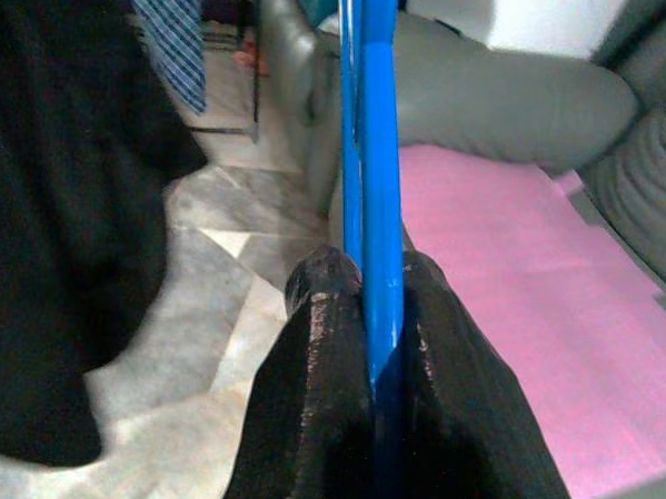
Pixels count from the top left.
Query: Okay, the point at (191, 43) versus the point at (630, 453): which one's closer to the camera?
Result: Looks like the point at (630, 453).
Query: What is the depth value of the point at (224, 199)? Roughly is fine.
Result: I'd estimate 125cm.
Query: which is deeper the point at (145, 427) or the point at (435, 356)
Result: Probably the point at (145, 427).
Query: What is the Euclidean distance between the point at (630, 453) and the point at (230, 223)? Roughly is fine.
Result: They're about 97cm apart.
